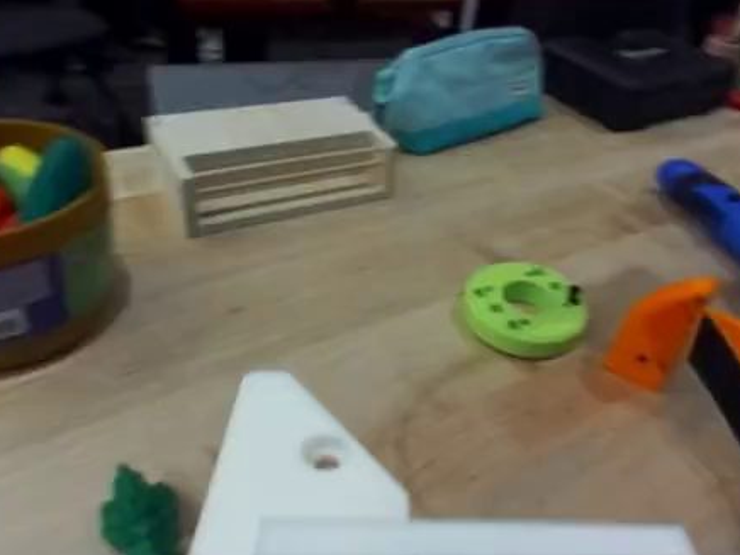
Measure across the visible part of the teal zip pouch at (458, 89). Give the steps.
Real span ≈ 10.2 cm
Edge pixels: (444, 40), (473, 138)
Span in pixels = √((473 - 444)² + (138 - 40)²) = 102 px
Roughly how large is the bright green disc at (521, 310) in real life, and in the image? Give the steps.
Real span ≈ 8.8 cm
Edge pixels: (462, 310), (586, 310)
Span in pixels = 586 - 462 = 124 px
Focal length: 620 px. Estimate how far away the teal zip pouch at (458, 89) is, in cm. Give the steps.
Distance = focal length × real span / span in pixels = 620 × 10.2 / 102 = 62.0 cm
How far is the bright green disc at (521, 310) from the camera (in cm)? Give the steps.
Distance = focal length × real span / span in pixels = 620 × 8.8 / 124 = 44.0 cm
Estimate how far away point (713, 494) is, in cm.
35.3
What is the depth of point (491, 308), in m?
0.43
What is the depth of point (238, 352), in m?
0.40
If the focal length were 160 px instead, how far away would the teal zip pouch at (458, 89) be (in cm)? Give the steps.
Distance = focal length × real span / span in pixels = 160 × 10.2 / 102 = 16.0 cm
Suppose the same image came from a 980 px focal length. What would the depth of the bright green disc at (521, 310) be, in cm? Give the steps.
Distance = focal length × real span / span in pixels = 980 × 8.8 / 124 = 69.5 cm
